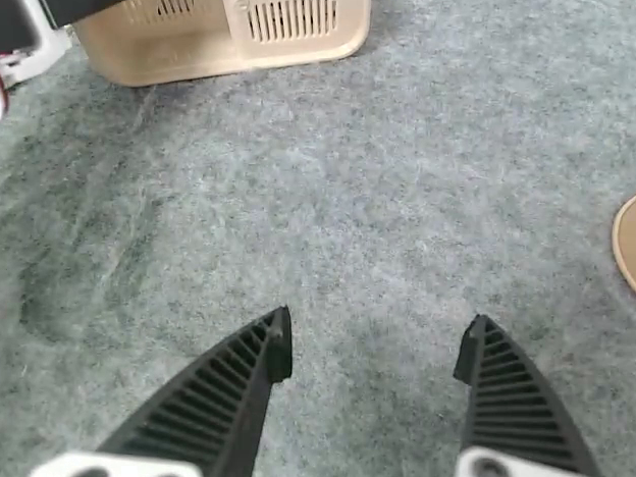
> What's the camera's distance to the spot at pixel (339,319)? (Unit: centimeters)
19.2 centimeters.
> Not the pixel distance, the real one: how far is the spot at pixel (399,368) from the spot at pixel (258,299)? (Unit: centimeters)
6.5 centimeters.
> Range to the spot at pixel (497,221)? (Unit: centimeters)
20.9 centimeters.
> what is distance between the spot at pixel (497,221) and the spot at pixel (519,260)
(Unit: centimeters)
2.0 centimeters.
